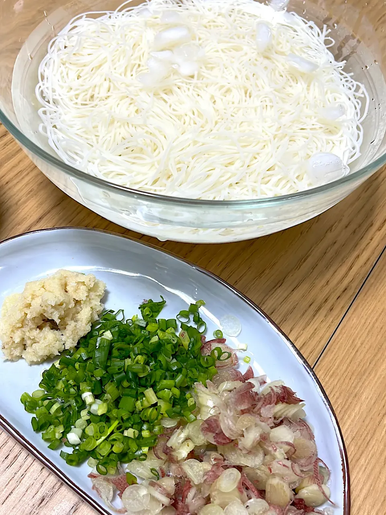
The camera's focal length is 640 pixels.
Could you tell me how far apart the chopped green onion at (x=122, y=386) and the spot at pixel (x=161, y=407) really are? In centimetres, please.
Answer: Approximately 2.2 centimetres.
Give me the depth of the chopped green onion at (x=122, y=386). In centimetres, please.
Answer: Approximately 31.0 centimetres.
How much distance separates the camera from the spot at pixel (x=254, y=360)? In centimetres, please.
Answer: Approximately 32.7 centimetres.
